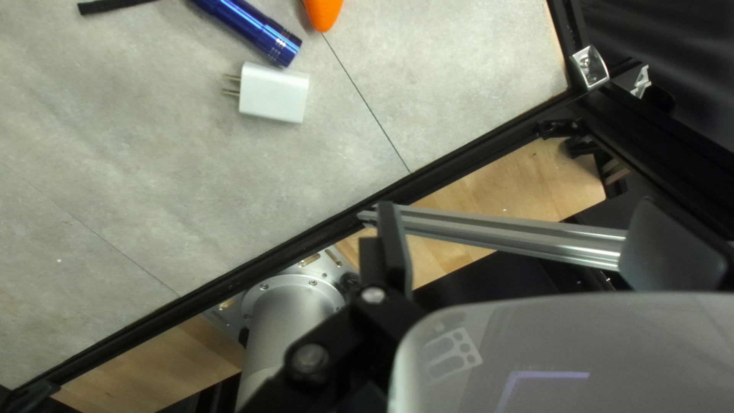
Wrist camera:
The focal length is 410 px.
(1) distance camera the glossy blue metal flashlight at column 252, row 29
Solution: 30.3 centimeters.
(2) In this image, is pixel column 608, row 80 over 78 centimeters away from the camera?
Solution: No.
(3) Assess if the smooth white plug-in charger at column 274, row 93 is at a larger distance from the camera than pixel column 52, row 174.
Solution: No.
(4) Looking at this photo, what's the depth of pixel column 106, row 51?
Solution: 32.2 centimeters.
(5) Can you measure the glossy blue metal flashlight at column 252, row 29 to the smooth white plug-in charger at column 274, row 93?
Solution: 4.8 centimeters.
